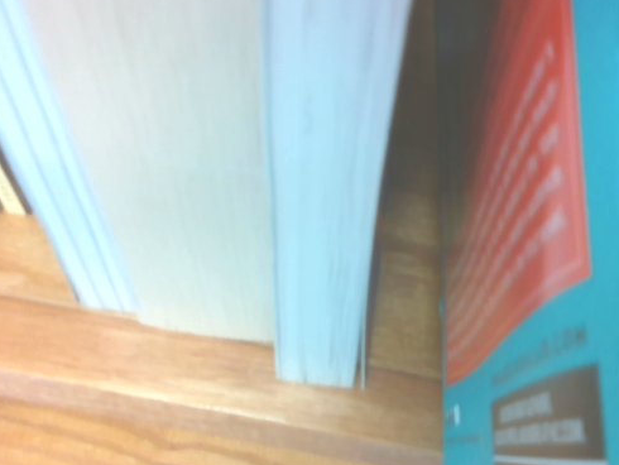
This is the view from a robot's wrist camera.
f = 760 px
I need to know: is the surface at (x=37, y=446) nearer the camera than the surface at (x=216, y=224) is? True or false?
False.
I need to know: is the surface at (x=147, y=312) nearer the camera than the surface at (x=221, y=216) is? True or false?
False.
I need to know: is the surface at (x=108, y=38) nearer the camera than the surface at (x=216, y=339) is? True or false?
True.
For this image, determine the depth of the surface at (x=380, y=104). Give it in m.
0.105 m.
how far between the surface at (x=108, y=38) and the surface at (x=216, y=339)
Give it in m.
0.093 m.
